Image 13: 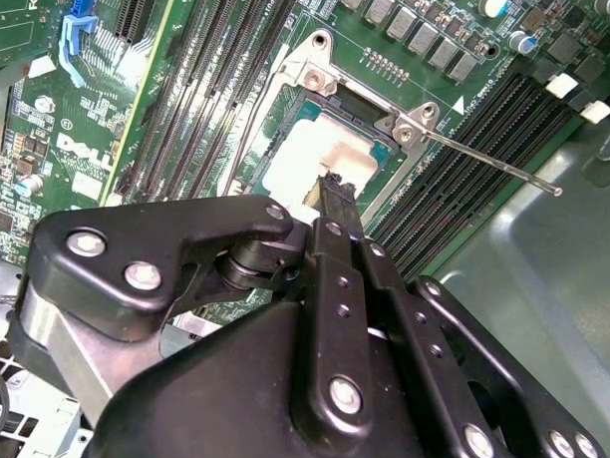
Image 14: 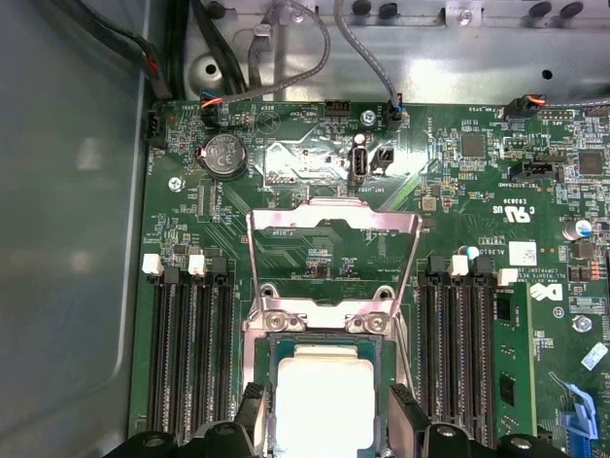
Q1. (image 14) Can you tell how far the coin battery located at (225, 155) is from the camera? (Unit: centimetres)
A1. 18.6 cm

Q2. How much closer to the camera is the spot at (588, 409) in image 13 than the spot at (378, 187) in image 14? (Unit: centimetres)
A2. 6.0 cm

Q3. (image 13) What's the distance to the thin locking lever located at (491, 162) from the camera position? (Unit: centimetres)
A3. 13.5 cm

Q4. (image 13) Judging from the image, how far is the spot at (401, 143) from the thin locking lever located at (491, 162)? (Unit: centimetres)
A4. 4.7 cm

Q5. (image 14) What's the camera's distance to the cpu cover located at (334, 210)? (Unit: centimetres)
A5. 13.1 cm

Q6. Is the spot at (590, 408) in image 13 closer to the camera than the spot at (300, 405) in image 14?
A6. yes

